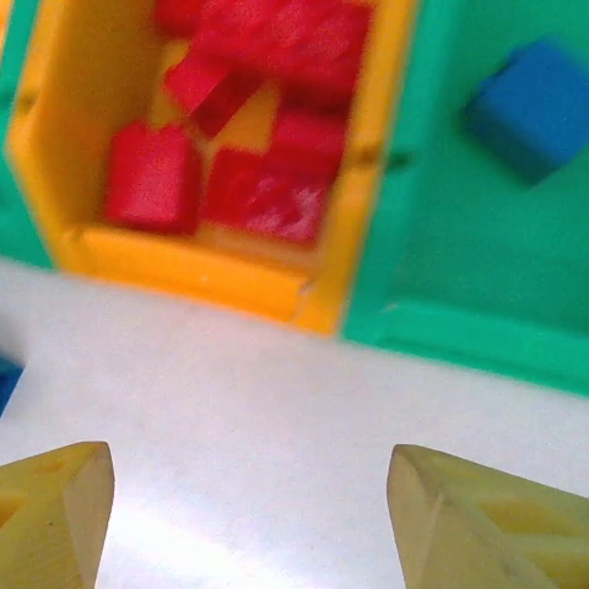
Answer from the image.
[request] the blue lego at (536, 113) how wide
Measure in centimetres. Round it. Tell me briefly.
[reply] The width of the blue lego at (536, 113) is 4 centimetres.
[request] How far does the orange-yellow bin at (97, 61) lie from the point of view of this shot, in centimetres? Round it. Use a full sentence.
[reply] The camera is separated from the orange-yellow bin at (97, 61) by 18 centimetres.
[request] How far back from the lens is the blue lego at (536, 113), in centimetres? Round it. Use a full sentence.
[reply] Seen from the camera, the blue lego at (536, 113) lies at a depth of 17 centimetres.
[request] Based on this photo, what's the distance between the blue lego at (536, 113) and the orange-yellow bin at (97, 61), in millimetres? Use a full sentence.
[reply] The orange-yellow bin at (97, 61) lies at a distance from the blue lego at (536, 113) of about 162 millimetres.
